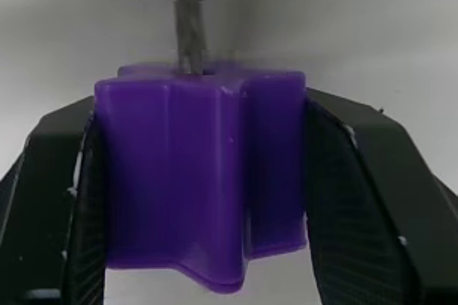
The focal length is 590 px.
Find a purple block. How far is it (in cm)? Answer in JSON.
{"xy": [197, 170], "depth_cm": 8.0}
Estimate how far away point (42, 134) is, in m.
0.079
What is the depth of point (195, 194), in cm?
8.1
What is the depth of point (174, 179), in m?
0.083
